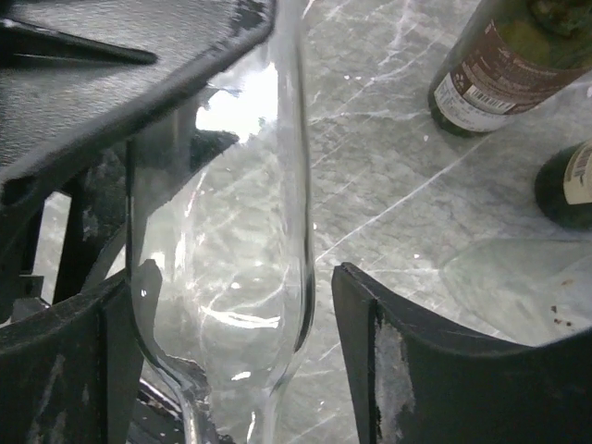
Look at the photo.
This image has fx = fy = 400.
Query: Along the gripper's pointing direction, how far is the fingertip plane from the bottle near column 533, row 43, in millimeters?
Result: 113mm
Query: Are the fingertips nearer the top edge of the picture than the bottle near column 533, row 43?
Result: No
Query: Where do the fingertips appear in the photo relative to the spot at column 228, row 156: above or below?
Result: Below
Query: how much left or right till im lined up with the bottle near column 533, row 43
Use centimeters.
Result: Right 14.0cm
